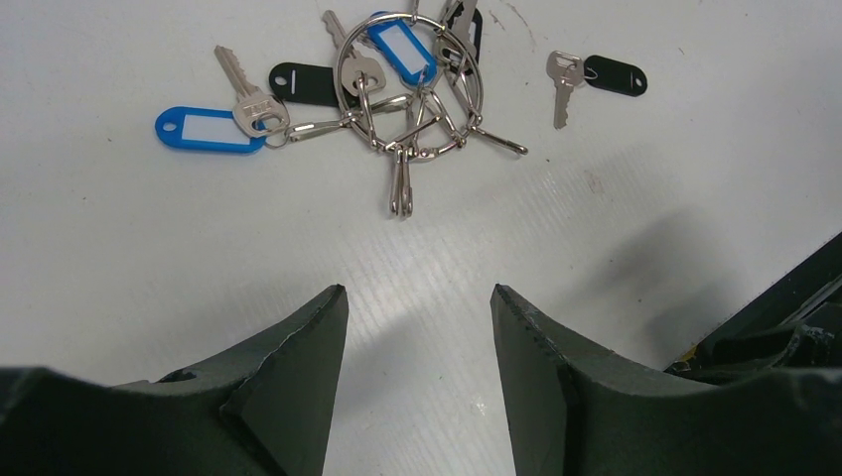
### Starting your eye at the black tag at pixel <615, 76> in the image and moving it to the silver key at pixel <258, 108>, does your gaze move left or right?
a: left
b: right
a

### After a horizontal flip of the picture, would the black tag at pixel <615, 76> sit further to the right or left than the silver key at pixel <258, 108>?
a: right
b: left
b

